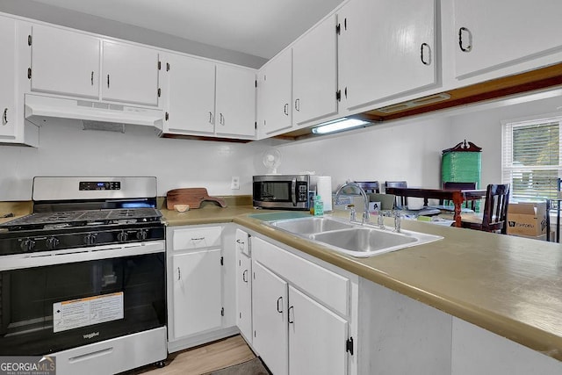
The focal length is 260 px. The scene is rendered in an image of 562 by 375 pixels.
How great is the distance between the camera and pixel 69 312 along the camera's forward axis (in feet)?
4.82

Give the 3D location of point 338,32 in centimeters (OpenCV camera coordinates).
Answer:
(33, -89, 151)

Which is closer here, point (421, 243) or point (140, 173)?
point (421, 243)

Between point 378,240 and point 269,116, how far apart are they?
135 centimetres

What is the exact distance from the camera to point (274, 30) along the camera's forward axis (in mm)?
2256

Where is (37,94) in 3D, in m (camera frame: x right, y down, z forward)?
(-1.54, -0.59, 1.67)

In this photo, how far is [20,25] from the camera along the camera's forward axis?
1627mm

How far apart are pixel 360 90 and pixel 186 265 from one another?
60.8 inches

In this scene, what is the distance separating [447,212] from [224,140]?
2.92 metres

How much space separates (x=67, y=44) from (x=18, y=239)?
4.15 ft

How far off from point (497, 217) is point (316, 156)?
6.25ft

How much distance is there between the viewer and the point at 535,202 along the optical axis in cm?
345

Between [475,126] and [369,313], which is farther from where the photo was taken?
[475,126]

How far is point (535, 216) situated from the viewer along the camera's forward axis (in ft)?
9.82

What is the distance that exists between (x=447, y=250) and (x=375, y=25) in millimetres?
1079

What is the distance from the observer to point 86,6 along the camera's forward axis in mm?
1949

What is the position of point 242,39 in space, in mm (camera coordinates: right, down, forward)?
(-347, -1341, 2404)

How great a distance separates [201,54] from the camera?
8.16ft

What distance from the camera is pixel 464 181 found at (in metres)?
4.36

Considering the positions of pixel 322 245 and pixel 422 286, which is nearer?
pixel 422 286

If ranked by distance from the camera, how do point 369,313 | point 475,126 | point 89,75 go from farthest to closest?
point 475,126, point 89,75, point 369,313

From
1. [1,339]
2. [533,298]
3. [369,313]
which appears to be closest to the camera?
[533,298]

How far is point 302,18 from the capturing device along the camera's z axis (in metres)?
2.11
